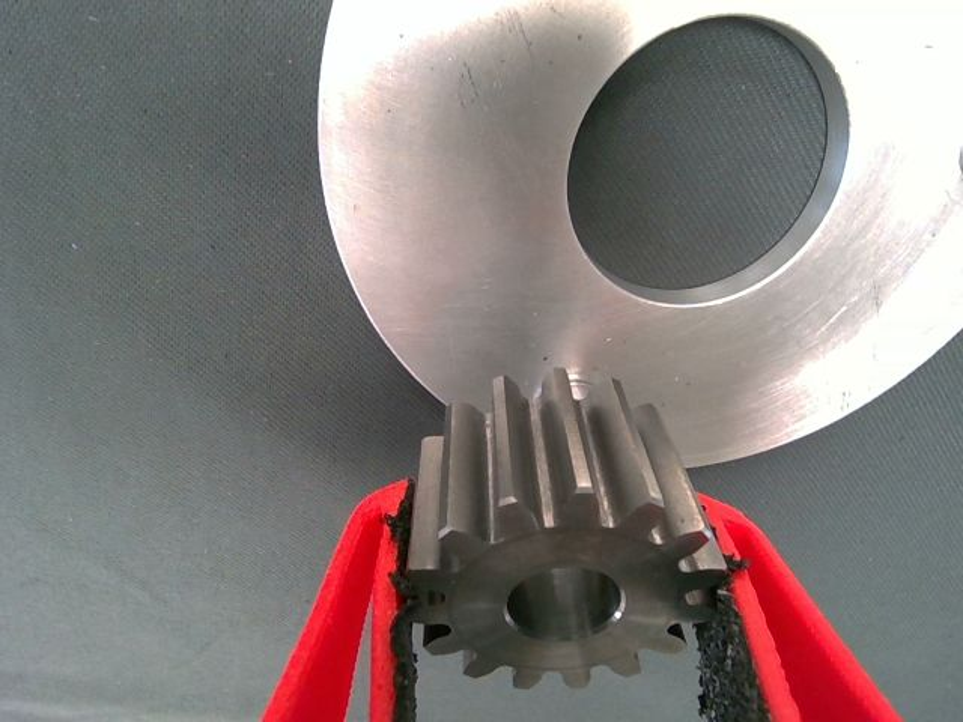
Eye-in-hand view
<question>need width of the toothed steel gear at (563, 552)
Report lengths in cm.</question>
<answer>3.7</answer>
